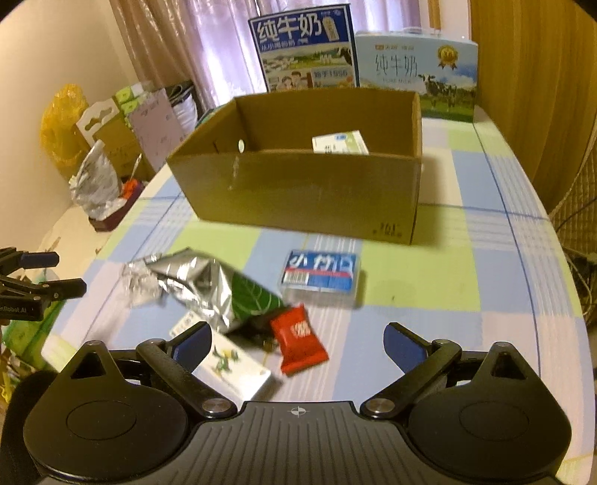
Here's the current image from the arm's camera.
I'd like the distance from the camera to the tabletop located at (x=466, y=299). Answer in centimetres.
Depth: 27.7 cm.
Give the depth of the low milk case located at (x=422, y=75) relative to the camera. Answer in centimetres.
47.0 cm.
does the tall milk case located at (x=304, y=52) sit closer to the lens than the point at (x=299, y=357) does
no
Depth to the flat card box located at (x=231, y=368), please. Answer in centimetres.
Roughly 25.1 cm from the viewpoint.
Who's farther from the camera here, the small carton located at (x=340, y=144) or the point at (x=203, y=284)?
The farther one is the small carton located at (x=340, y=144).
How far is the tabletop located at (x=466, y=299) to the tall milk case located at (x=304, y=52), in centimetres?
Roughly 58.5 cm in a straight line.
